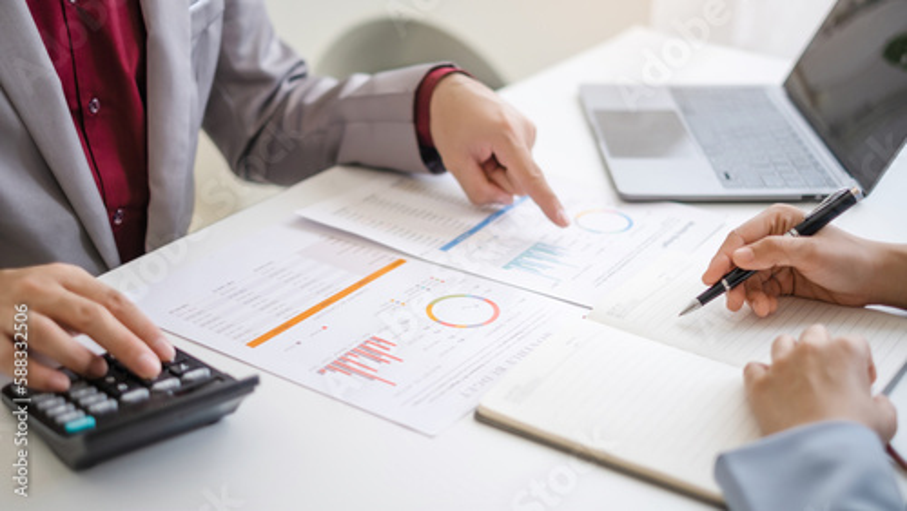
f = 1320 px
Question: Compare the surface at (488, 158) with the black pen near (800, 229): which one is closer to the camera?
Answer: The black pen near (800, 229)

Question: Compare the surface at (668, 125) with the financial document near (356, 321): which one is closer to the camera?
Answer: The financial document near (356, 321)

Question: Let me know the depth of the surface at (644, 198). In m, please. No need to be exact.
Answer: 0.98 metres

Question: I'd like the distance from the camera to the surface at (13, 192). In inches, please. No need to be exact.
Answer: 36 inches

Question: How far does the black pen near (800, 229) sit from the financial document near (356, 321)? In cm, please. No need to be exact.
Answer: 28 centimetres

